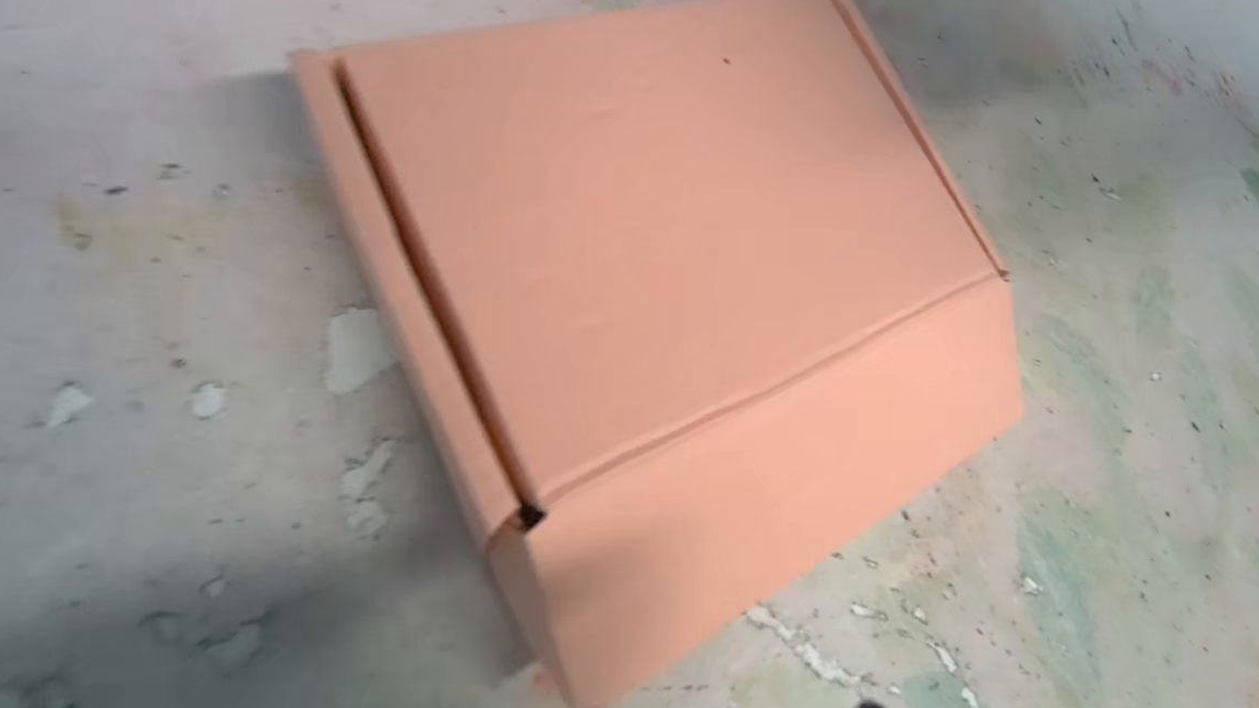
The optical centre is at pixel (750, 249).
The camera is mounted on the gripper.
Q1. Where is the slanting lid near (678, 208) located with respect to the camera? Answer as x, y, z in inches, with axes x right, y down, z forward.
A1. [-0.4, -0.9, 6.8]

